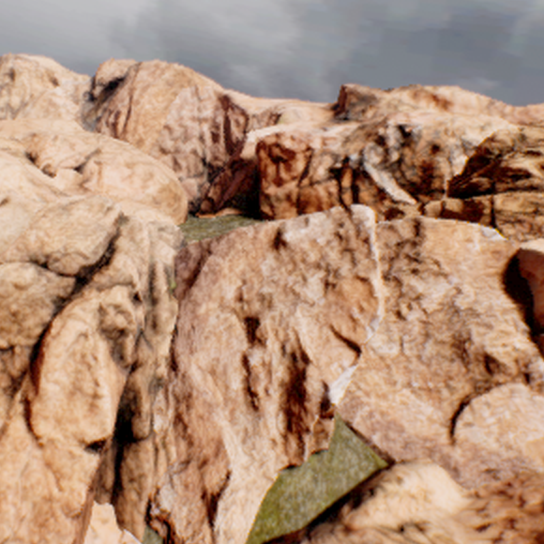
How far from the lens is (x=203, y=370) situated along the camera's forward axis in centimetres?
1498

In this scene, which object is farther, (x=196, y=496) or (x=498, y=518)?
(x=196, y=496)

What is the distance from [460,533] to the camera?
12423mm

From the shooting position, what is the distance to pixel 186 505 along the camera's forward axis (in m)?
13.5

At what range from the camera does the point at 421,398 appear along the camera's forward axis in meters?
15.5

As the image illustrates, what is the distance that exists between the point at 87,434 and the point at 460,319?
942 centimetres

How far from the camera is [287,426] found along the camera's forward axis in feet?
46.6

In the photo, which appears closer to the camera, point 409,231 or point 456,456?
point 456,456

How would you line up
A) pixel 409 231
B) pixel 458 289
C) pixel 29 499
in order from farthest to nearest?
pixel 409 231 > pixel 458 289 > pixel 29 499

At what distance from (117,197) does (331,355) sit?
57.6 m

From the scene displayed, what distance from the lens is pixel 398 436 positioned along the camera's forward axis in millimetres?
14883

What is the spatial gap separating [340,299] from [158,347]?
4647mm

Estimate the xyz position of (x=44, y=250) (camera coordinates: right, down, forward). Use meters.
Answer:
(-5.71, -0.54, 14.38)

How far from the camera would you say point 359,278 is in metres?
14.6

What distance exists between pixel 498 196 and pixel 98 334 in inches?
497

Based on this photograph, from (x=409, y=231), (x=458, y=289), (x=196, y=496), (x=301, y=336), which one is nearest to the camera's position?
(x=196, y=496)

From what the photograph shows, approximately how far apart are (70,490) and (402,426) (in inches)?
298

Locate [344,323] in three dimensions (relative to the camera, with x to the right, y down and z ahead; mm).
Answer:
(1551, 1102, 14446)

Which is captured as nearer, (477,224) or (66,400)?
(66,400)

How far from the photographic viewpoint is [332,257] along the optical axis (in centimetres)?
1535

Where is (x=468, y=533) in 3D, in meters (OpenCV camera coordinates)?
(3.44, 4.66, 12.36)

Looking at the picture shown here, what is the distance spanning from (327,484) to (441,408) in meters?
3.32

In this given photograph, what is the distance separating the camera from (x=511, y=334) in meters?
15.7
